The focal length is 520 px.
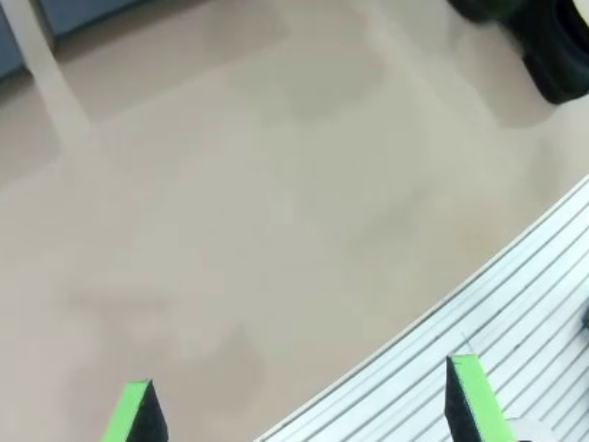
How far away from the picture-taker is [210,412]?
16.81 inches

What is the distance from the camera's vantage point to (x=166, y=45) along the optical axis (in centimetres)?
47.0

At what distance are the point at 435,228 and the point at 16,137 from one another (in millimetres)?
412

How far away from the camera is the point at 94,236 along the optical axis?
0.425 metres

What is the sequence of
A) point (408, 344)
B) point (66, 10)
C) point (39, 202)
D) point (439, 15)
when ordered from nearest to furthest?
point (66, 10), point (39, 202), point (439, 15), point (408, 344)

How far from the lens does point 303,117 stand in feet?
1.626

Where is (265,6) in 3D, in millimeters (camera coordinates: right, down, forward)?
(-30, -221, 505)

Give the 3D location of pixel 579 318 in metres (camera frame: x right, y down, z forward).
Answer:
(0.444, 0.150, 0.718)

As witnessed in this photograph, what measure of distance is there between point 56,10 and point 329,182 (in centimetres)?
29.2

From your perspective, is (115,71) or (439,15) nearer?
(115,71)

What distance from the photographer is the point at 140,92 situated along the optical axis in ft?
1.497

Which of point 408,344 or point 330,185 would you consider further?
point 408,344

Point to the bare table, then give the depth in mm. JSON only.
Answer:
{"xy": [267, 196], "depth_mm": 473}

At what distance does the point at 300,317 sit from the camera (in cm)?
46.3

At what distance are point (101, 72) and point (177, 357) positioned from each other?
268mm

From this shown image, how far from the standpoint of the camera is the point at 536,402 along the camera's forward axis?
26.63 inches

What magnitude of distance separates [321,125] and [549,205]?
0.952ft

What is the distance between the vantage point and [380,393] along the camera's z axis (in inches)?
24.24
